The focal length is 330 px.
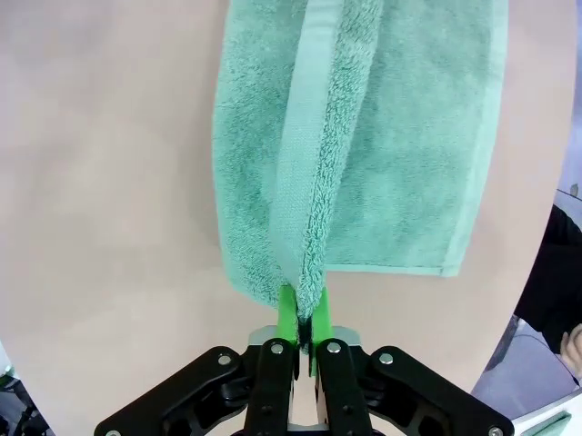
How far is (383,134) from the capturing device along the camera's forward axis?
0.715 ft

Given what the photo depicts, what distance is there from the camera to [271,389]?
0.283 feet

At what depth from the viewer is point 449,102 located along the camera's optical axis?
213 millimetres

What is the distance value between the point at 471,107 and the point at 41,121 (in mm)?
329

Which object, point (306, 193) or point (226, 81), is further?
point (226, 81)

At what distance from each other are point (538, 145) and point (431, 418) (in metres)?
0.27

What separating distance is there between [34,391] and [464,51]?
595 mm

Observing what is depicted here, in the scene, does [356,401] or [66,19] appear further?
[66,19]

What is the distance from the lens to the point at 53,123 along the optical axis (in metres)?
0.19

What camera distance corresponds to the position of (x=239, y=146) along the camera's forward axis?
19.0cm

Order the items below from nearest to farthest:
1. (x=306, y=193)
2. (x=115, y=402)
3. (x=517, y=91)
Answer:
1. (x=306, y=193)
2. (x=517, y=91)
3. (x=115, y=402)

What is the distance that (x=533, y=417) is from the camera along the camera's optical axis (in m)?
0.45

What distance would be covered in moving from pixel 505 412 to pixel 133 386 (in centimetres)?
292.5

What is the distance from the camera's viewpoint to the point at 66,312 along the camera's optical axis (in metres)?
0.25

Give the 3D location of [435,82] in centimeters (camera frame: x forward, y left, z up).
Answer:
(20.7, -10.3, 10.2)

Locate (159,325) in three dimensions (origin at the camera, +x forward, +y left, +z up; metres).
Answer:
(0.263, 0.116, -0.089)

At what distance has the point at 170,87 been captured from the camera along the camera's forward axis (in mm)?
194

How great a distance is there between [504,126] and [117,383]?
1.463 ft

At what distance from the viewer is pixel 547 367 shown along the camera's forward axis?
6.036 feet

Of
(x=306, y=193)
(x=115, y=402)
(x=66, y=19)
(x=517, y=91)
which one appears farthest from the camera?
(x=115, y=402)

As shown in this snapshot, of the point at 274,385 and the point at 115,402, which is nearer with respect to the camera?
the point at 274,385

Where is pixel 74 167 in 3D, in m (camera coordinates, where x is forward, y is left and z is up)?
(0.206, 0.163, 0.042)

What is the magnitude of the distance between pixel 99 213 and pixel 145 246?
0.04m
